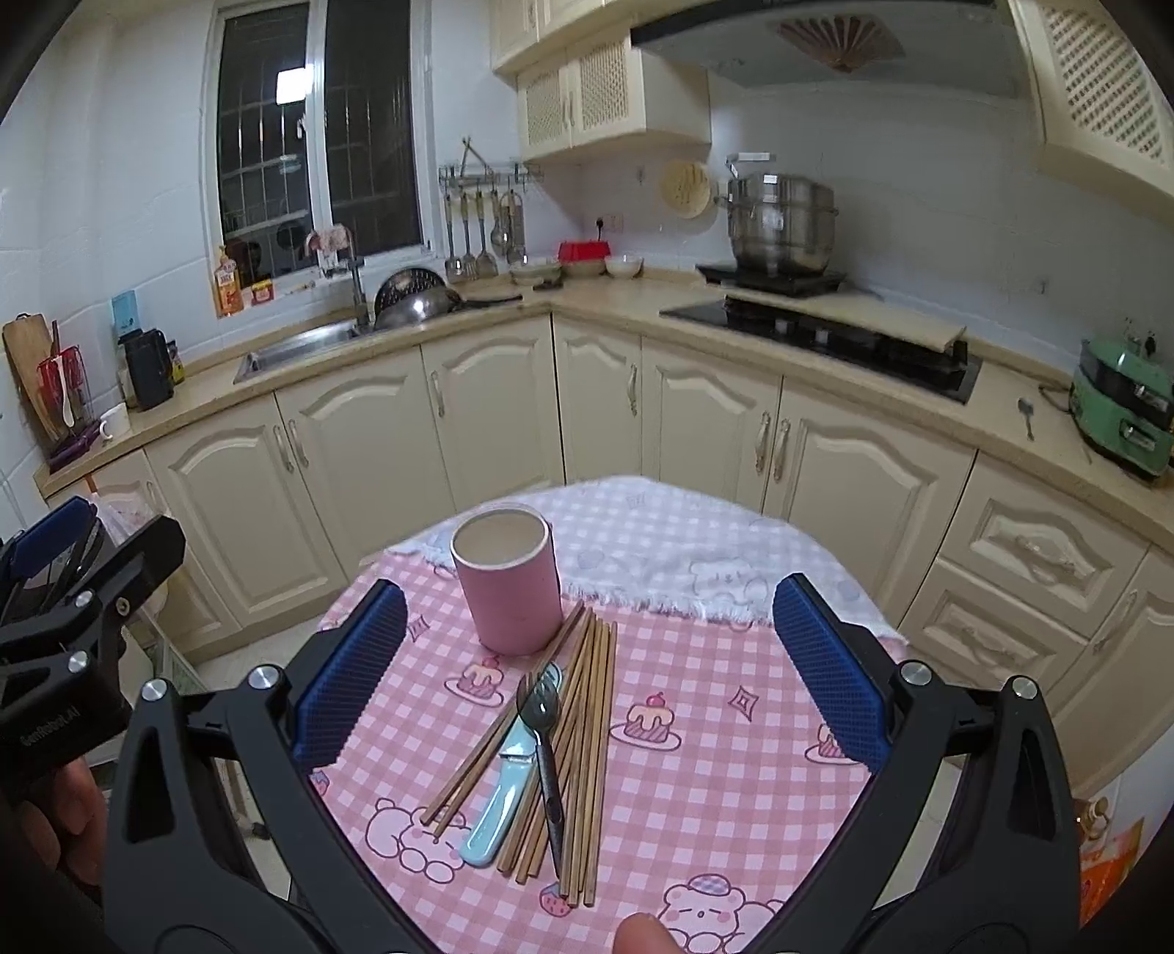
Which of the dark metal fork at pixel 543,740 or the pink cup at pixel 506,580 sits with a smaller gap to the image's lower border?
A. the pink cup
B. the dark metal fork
B
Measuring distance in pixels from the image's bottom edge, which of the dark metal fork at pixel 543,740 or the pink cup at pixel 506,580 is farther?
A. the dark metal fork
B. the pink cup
B
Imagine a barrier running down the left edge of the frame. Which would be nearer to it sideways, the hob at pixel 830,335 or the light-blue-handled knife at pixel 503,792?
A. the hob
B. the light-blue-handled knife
B
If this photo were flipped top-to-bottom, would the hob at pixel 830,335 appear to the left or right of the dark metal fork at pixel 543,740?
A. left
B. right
B
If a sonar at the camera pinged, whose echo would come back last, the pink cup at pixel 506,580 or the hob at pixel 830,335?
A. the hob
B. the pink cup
A
